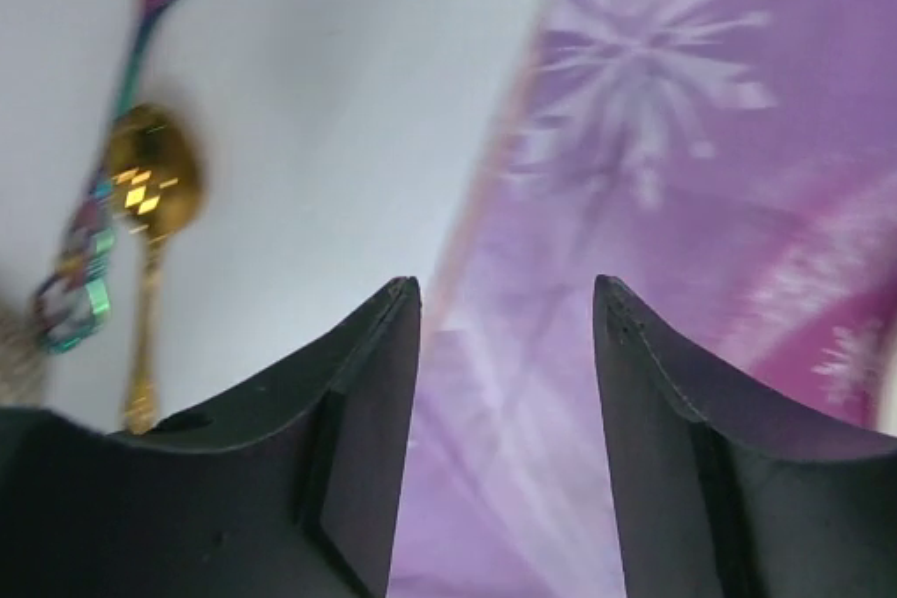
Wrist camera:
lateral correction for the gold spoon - left
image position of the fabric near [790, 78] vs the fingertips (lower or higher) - higher
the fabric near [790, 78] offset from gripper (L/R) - 12.3 centimeters to the right
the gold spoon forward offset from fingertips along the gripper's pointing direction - 8.3 centimeters
